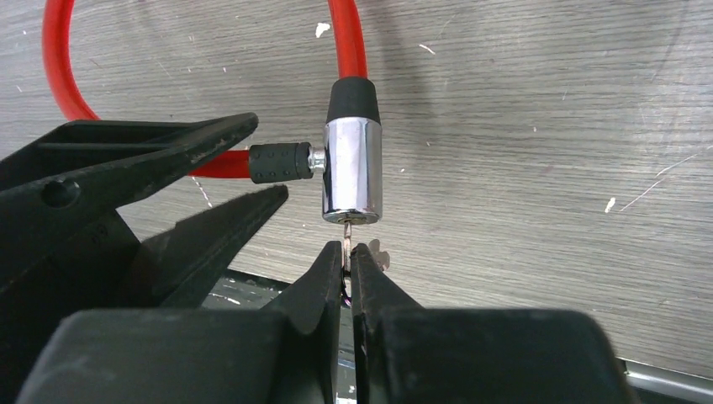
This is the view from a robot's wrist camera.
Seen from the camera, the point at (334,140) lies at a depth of 15.1cm.
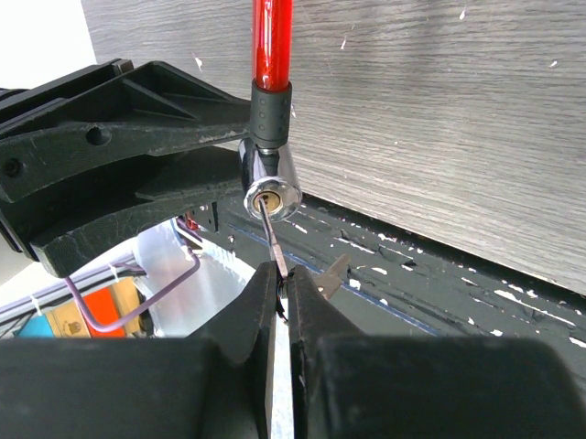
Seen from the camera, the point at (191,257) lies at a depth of 56.6cm.
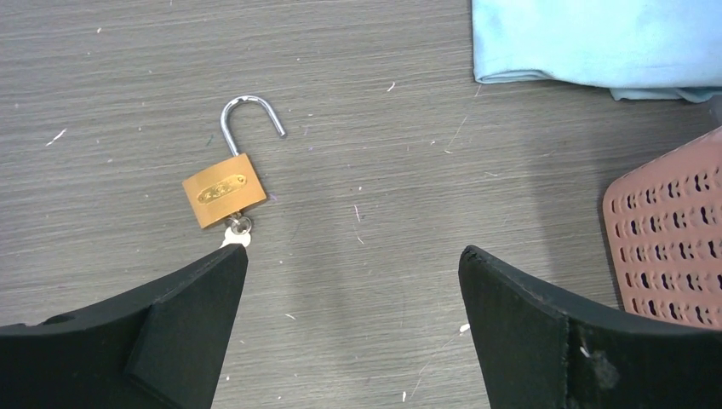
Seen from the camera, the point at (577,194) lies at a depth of 36.1cm.
